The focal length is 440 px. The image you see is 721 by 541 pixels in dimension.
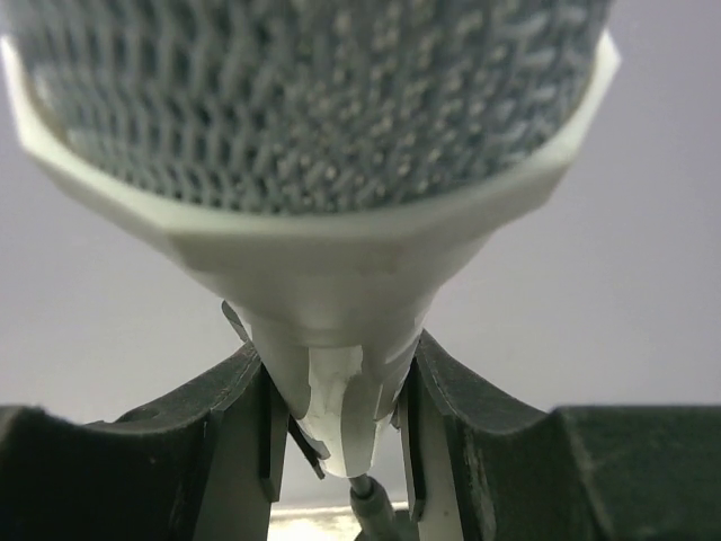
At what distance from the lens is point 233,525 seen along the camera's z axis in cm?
8.3

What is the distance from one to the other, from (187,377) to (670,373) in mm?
379

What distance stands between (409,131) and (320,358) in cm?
4.9

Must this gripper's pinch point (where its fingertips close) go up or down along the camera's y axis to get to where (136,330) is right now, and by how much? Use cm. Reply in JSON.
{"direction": "down", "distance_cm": 2.3}

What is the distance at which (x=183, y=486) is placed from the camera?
6.1cm

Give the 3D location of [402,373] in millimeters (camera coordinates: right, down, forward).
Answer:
(8, 22, 95)

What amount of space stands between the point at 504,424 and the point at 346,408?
44mm

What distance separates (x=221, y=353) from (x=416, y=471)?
0.26 meters

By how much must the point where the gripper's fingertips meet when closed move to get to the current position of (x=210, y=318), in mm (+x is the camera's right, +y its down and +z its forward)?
(-105, 13, 169)

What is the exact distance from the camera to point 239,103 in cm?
4.1

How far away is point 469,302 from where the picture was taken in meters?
0.31

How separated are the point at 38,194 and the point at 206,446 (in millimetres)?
274

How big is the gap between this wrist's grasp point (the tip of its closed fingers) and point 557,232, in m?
0.18

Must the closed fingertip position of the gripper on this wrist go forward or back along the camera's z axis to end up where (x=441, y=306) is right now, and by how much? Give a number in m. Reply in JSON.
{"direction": "forward", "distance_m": 0.159}

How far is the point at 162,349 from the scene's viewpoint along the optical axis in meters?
0.34

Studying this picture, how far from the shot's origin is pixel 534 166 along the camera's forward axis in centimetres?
5.0

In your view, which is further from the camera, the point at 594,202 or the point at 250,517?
the point at 594,202

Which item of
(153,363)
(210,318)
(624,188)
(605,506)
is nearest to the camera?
(605,506)

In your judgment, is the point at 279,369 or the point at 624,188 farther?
the point at 624,188

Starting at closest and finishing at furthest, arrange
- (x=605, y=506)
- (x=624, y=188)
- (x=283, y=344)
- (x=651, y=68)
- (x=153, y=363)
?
(x=605, y=506) < (x=283, y=344) < (x=651, y=68) < (x=624, y=188) < (x=153, y=363)

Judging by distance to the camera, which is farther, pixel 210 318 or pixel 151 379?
pixel 151 379

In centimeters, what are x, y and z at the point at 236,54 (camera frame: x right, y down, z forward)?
(-1.1, -1.9, 3.9)

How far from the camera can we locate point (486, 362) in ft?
1.10

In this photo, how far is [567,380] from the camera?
344 millimetres

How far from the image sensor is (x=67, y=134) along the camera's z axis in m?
0.04

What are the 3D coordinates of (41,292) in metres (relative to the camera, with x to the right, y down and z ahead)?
(-0.228, 0.014, 0.309)

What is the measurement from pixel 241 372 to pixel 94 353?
0.31 metres
